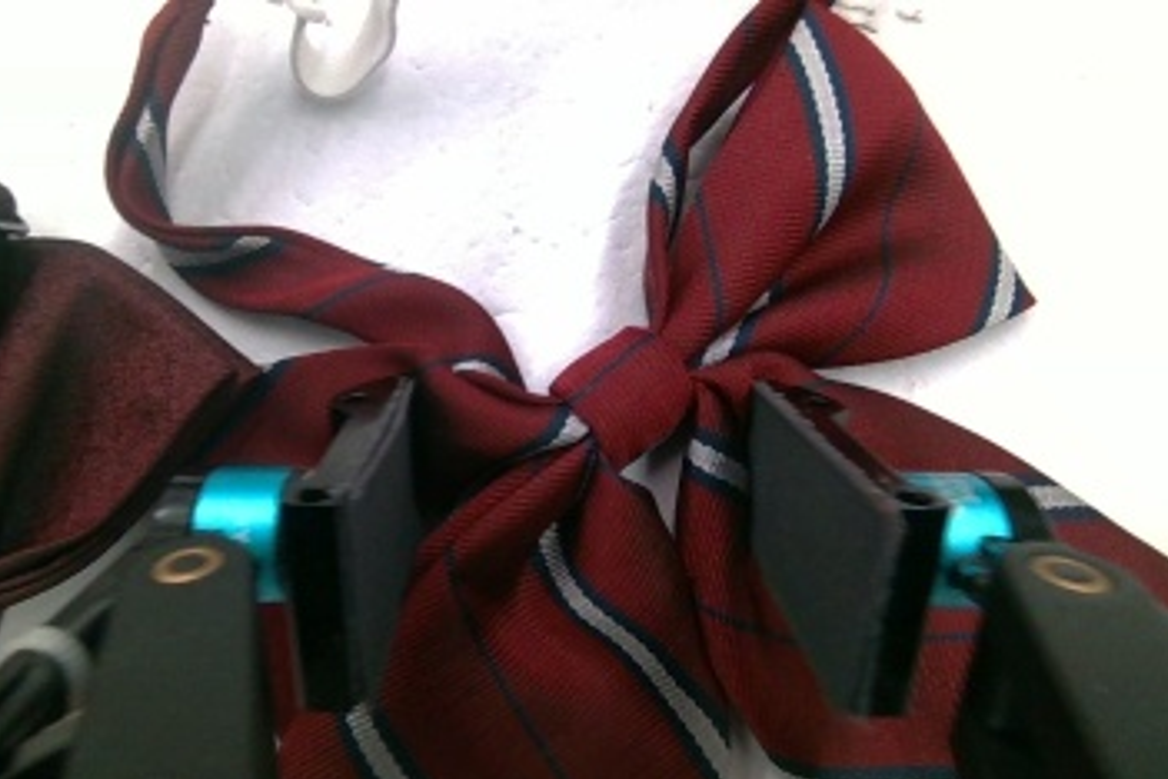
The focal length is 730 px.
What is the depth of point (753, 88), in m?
0.105
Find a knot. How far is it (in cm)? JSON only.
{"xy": [623, 387], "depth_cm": 9.8}
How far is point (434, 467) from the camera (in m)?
0.092
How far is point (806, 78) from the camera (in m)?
0.100
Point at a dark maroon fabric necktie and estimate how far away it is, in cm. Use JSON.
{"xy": [593, 640], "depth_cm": 9.9}
